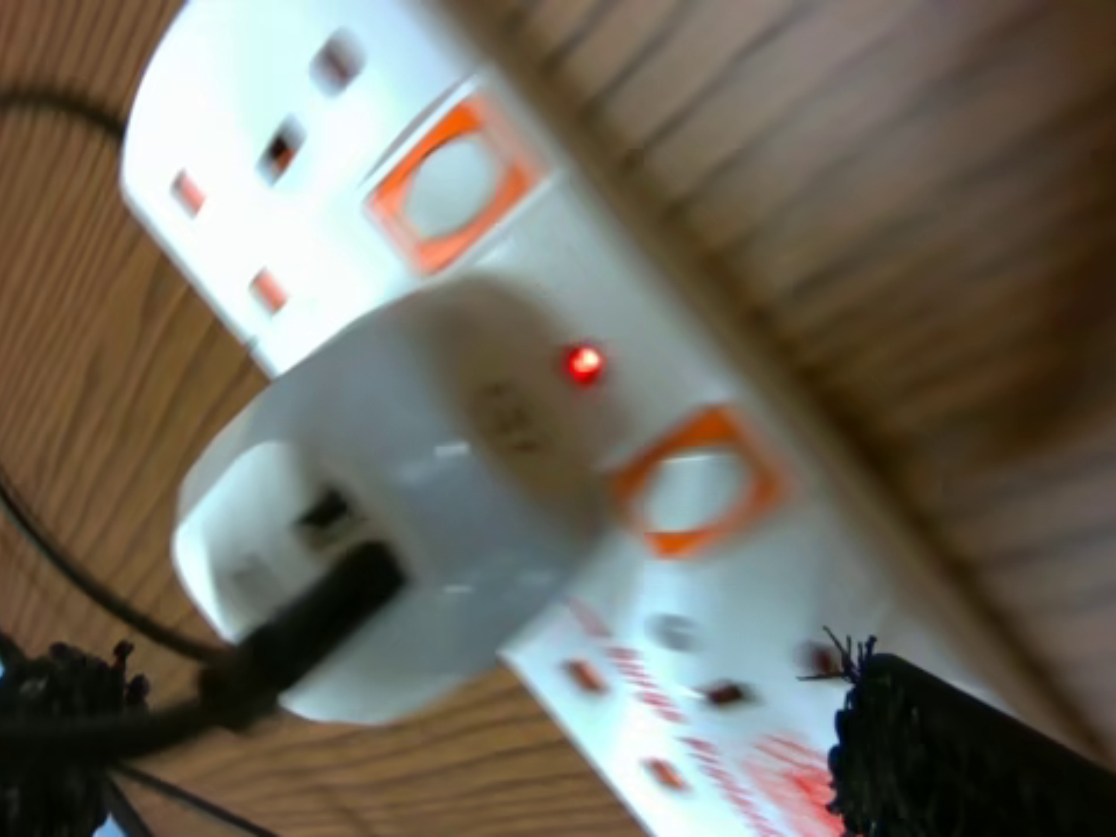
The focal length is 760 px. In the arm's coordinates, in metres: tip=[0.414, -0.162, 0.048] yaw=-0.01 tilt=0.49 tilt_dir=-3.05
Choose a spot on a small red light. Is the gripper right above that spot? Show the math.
Small red light: pixel (584, 359)
Spot straight below the gripper: (494, 682)
Gap right in the image ≈ -0.002 m
Gap up in the image ≈ 0.032 m
Image right, in the arm's axes = (cos(yaw), sin(yaw)) = (cos(-0.01), sin(-0.01)) = (1.000, -0.010)
Image up, in the arm's axes = (-sin(yaw), cos(yaw)) = (0.010, 1.000)
Move = gap right × image right + gap up × image up = -0.002 × (1.000, -0.010) + 0.032 × (0.010, 1.000) = (-0.002, 0.032) m
Target = tip + move = (0.414, -0.162) + (-0.002, 0.032) = (0.412, -0.130) m
Length of the move = √((-0.002)² + 0.032²) = 0.032 m
Lined up (within 0.02 m)? 0.032 ≥ 0.02, so no
